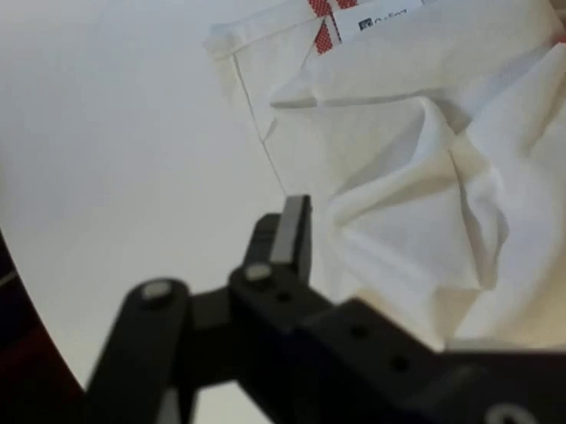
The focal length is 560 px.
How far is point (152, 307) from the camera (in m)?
0.101
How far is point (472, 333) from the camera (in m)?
0.266
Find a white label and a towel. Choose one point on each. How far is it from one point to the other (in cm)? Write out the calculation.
White label: pixel (357, 18), depth: about 30.9 cm
Towel: pixel (469, 96), depth: about 27.9 cm
Offset in the image plane: about 7.2 cm
Depth offset = 30.9 - 27.9 = 3.0 cm
Distance = sqrt(offset in the image plane^2 + depth offset^2) = sqrt(7.2^2 + 3.0^2) = 7.8 cm
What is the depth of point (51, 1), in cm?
36.0
